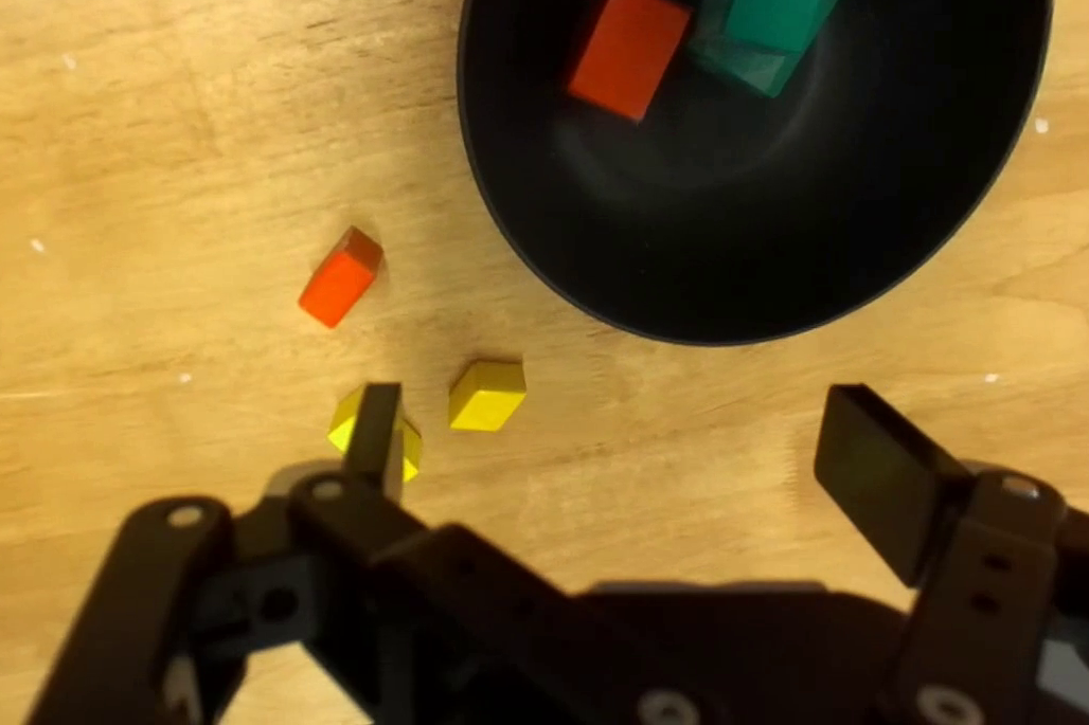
The breadth of the orange-red block near 340,281 is about 0.019m.
In this photo, of the yellow block near 487,396 and the red block near 630,49, the more distant one is the yellow block.
